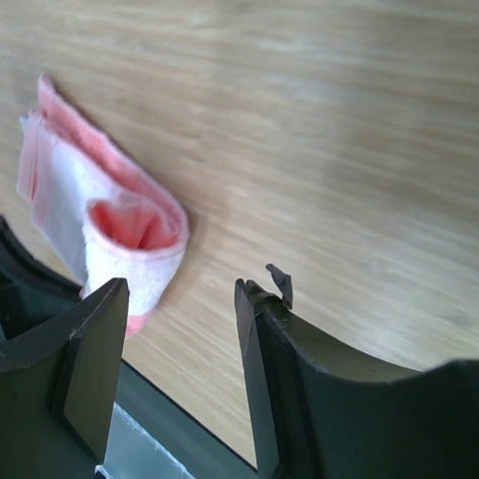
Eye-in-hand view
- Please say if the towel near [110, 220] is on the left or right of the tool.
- Left
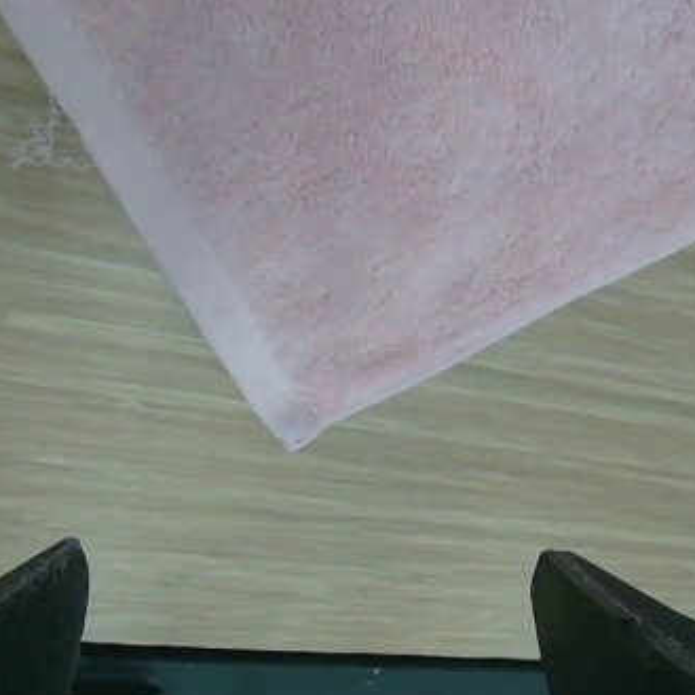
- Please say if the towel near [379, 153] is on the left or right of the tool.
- Right
